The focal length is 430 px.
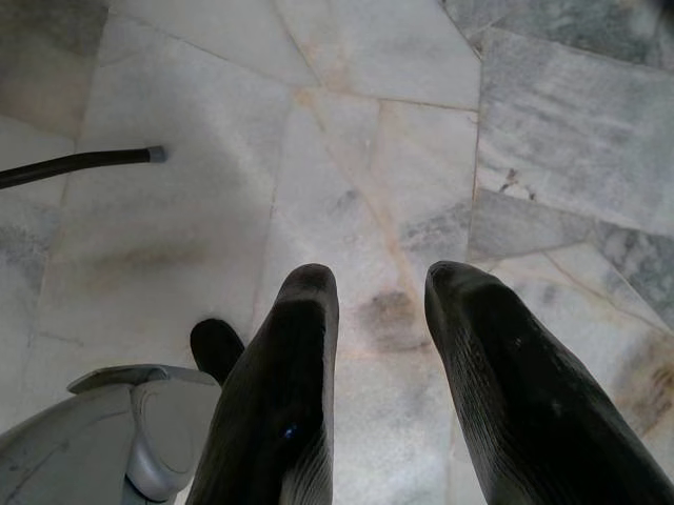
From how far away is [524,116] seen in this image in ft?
2.391

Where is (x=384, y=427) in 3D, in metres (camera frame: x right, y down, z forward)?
(0.074, 0.276, 0.644)

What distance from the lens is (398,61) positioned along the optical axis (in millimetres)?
730

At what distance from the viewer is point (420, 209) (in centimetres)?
69.3

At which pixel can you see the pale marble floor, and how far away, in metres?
(369,126), 0.708 metres

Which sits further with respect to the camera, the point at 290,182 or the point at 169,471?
the point at 290,182

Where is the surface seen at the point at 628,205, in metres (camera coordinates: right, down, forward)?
(0.499, -0.072, 0.718)

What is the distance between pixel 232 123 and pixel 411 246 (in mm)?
358

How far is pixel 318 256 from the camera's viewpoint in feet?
2.207

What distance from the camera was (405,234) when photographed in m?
0.686

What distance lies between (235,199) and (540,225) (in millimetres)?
506

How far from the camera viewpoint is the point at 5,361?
0.632 m

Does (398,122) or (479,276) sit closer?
(479,276)

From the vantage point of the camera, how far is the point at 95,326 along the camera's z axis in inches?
25.41

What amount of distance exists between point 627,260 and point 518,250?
18.8 centimetres

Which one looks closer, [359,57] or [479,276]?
[479,276]

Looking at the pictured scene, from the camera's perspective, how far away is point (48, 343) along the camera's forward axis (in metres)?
0.639

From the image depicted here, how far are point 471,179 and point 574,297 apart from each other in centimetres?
25.7
